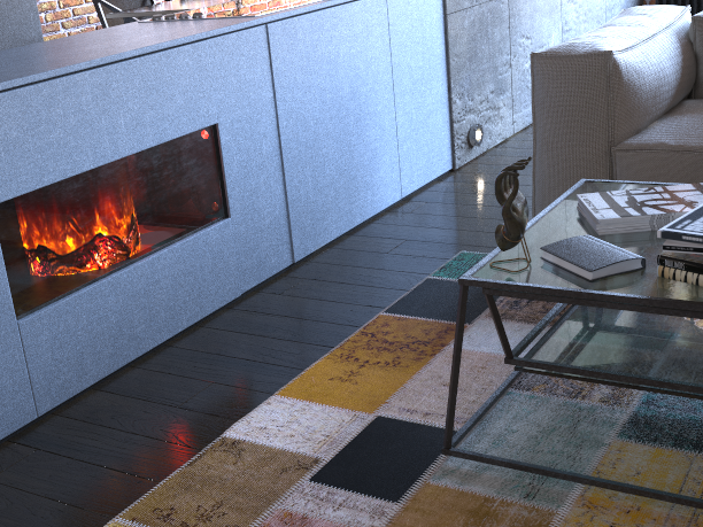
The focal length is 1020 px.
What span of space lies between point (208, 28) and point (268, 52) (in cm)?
25

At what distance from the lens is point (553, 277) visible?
6.66 feet

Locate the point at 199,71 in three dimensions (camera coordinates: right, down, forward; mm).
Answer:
(-443, -558, 2942)

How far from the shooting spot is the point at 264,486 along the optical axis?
2136 mm

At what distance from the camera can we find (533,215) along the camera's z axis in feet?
11.2

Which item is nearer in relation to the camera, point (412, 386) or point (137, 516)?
point (137, 516)

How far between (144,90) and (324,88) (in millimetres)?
929

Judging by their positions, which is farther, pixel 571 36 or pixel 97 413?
pixel 571 36

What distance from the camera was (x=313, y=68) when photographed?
3.46 metres

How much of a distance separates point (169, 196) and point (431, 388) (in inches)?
37.9

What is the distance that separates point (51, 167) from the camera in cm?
248

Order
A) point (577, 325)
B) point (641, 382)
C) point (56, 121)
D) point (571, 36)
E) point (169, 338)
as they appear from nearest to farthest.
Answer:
point (641, 382)
point (577, 325)
point (56, 121)
point (169, 338)
point (571, 36)

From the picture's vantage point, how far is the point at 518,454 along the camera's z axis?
218 centimetres

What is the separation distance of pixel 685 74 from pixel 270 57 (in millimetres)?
1425

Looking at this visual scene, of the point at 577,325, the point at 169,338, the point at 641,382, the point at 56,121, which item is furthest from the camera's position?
the point at 169,338

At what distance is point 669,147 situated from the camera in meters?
3.11

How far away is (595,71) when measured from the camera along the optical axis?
3.13 m

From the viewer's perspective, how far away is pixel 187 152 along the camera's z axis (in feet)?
9.71

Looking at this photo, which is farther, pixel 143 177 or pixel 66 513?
pixel 143 177

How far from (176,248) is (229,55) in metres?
0.62

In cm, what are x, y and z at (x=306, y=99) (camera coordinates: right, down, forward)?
(-15, -56, 344)

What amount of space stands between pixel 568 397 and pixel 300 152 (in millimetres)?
1421

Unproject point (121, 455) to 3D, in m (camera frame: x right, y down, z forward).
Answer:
(-0.53, 0.44, 2.33)
